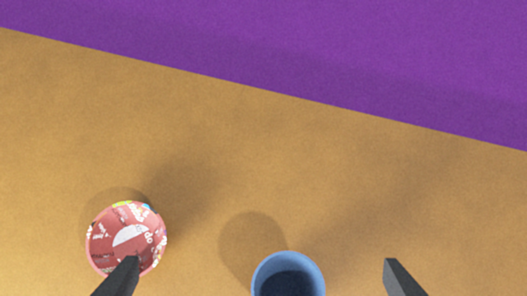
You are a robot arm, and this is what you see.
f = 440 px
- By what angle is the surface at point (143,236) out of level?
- 0°
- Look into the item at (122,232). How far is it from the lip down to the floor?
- 4.0 centimeters
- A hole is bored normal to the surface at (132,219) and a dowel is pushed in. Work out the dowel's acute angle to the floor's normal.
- 58°
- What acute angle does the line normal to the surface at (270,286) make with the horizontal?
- 90°
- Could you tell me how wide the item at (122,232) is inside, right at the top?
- 9.1 centimeters
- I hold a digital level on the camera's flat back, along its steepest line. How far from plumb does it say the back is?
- 69°
